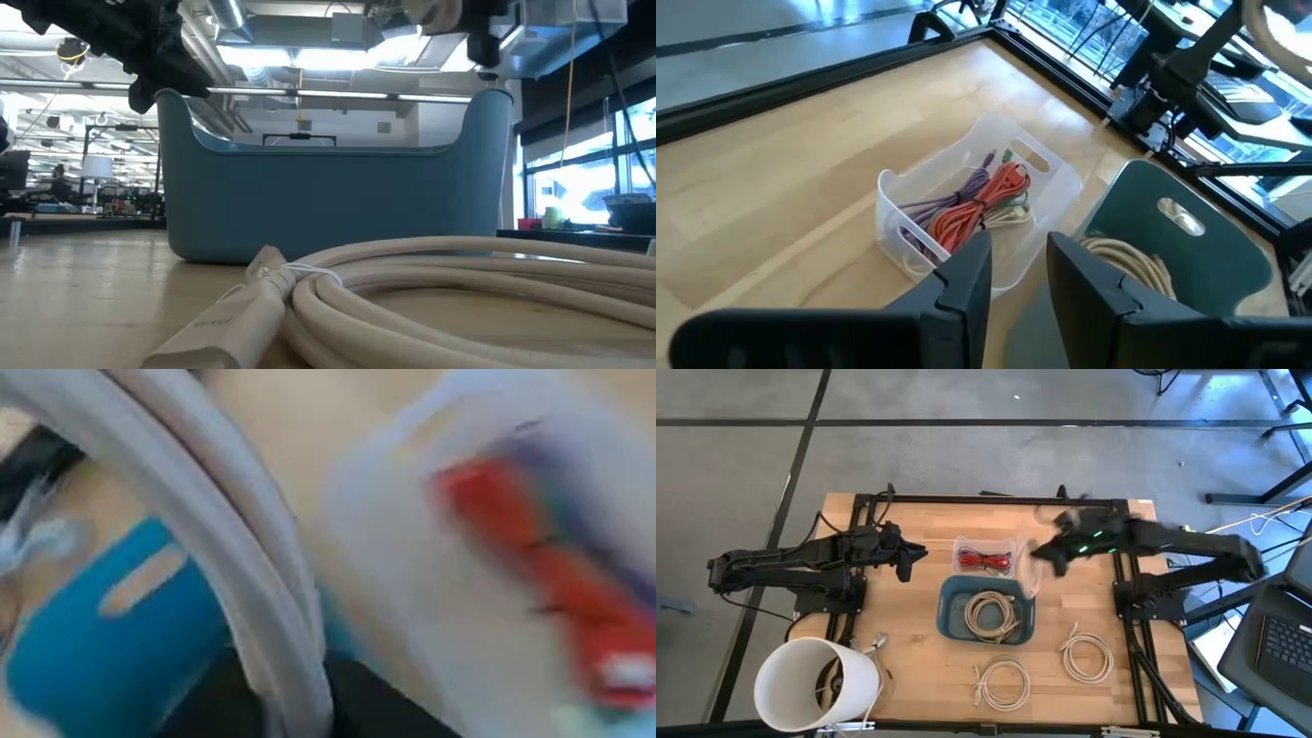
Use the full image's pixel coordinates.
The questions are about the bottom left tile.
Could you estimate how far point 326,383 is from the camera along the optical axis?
0.56 metres

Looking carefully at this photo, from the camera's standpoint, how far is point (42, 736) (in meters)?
0.53

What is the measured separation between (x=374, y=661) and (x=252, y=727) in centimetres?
35.3

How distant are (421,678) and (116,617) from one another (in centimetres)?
17.4

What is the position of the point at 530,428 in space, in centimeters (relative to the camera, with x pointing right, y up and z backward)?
(11.0, 6.9, -42.6)

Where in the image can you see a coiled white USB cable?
[177, 472]

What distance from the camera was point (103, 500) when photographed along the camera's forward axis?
2.040 ft

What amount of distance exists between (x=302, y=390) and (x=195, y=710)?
50.7 centimetres

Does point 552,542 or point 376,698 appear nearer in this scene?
point 376,698

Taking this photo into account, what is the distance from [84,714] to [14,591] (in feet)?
0.75

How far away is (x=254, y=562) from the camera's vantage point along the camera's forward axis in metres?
0.09

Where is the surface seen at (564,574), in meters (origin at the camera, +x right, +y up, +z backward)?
(0.104, -0.009, -0.346)

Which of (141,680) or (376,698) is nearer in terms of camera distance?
(376,698)

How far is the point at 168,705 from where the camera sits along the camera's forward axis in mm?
474

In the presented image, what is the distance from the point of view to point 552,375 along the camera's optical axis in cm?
46.3

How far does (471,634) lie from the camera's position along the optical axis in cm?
40.7

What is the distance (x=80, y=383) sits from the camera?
2.91 inches

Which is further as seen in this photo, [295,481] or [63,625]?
[295,481]
